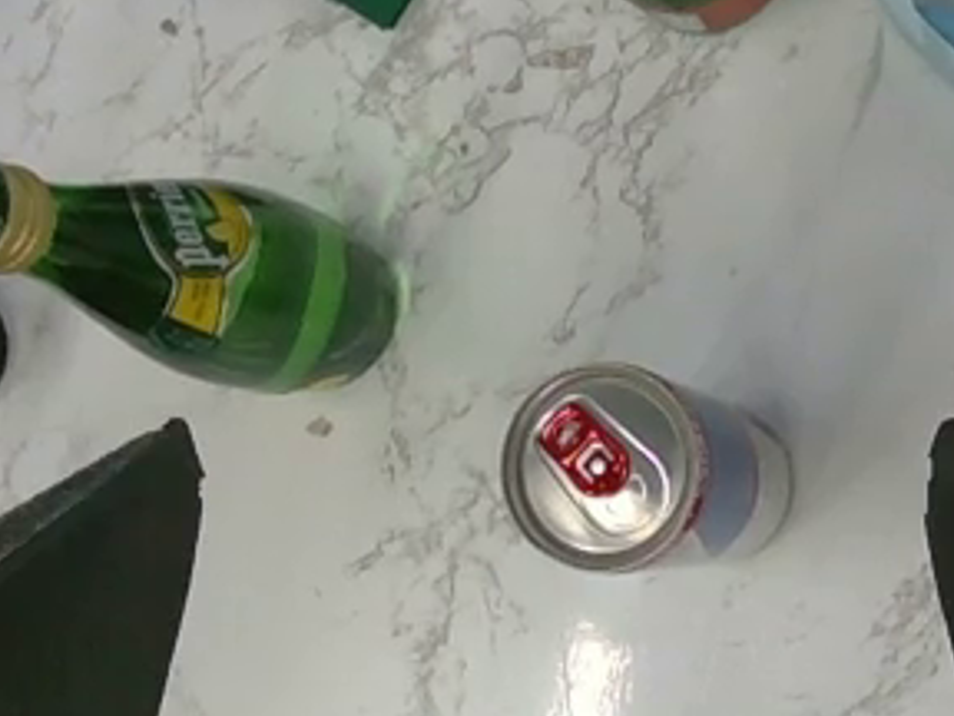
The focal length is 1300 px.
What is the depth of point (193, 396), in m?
0.518
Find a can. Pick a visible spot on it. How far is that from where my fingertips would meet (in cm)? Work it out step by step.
Where the fingertips would meet: at (557, 463), depth ~ 14.9 cm
Can: at (627, 469), depth ~ 31.5 cm
Forward = object depth - fingertip depth = 31.5 - 14.9 = 16.6 cm
Right of the fingertips ~ 1.5 cm
Down from the fingertips ~ 2.5 cm
Distance = sqrt(forward**2 + right**2 + down**2) = sqrt(16.6**2 + 1.5**2 + 2.5**2) = 16.9 cm
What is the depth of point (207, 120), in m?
0.539
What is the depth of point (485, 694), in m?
0.457
